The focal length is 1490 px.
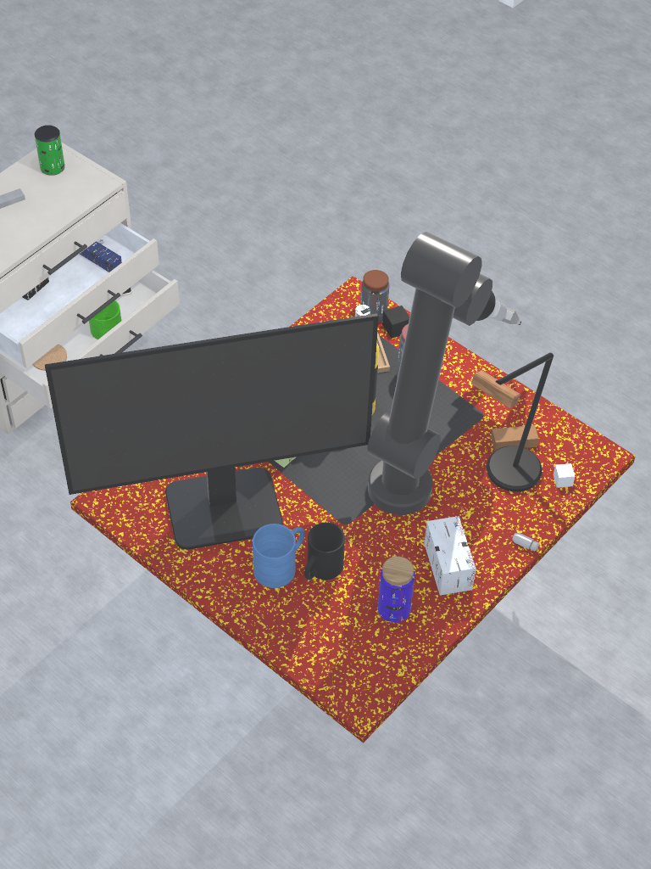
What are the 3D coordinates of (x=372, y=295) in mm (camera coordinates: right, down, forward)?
(104, -306, 3300)

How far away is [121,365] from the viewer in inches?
103.87

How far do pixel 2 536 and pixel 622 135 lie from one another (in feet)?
8.138

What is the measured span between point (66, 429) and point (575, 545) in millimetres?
1679

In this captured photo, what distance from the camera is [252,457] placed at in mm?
2926

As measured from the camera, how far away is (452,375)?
10.768 ft

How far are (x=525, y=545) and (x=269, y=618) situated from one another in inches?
21.08

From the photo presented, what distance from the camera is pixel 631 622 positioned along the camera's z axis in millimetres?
3793

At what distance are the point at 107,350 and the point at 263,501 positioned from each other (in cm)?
109.0

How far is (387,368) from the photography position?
10.755ft

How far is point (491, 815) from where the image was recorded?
3456mm

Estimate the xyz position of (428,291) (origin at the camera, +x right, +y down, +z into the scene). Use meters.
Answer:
(0.183, -0.254, 2.662)

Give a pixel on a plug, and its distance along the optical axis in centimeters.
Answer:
(525, 541), 298.1 centimeters

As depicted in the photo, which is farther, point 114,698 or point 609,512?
point 609,512

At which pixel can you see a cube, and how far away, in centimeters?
(395,321), 331.8 centimeters

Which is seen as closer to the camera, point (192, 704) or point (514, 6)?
point (192, 704)

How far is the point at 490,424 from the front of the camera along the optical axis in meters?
3.196

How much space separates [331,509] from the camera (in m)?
3.046

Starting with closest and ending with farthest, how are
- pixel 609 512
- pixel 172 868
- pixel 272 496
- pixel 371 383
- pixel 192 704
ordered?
1. pixel 371 383
2. pixel 272 496
3. pixel 172 868
4. pixel 192 704
5. pixel 609 512
